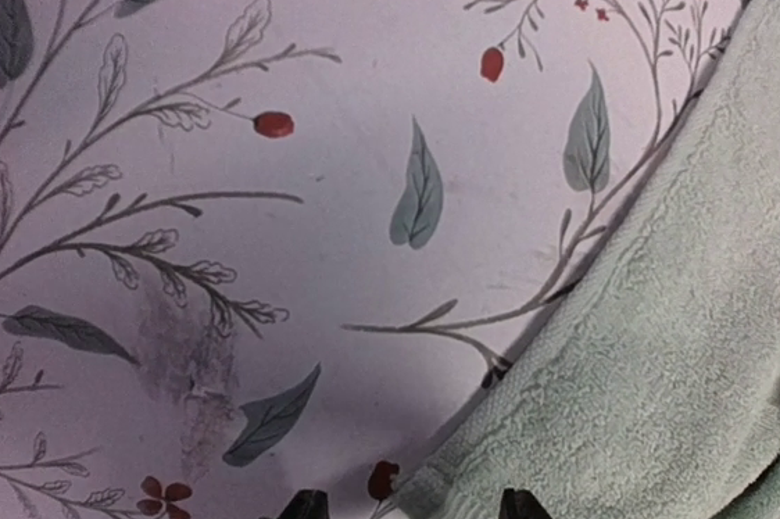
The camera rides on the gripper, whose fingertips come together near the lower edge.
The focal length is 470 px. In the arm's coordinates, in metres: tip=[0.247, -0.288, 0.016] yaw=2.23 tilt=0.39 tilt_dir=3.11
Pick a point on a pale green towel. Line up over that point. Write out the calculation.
Pale green towel: pixel (700, 358)
Spot straight below the gripper: (399, 477)
Offset right in the image ≈ 0.092 m
Offset up in the image ≈ 0.021 m
Image right, in the arm's axes = (cos(yaw), sin(yaw)) = (cos(2.23), sin(2.23)) = (-0.612, 0.790)
Image up, in the arm's axes = (-sin(yaw), cos(yaw)) = (-0.790, -0.612)
Move = offset right × image right + offset up × image up = 0.092 × (-0.612, 0.790) + 0.021 × (-0.790, -0.612) = (-0.073, 0.060) m
New position = tip + move = (0.247, -0.288) + (-0.073, 0.060) = (0.174, -0.228) m
Distance to move = √((-0.073)² + 0.060²) = 0.094 m
Lined up before the move (within 0.02 m)? 0.094 ≥ 0.02, so no
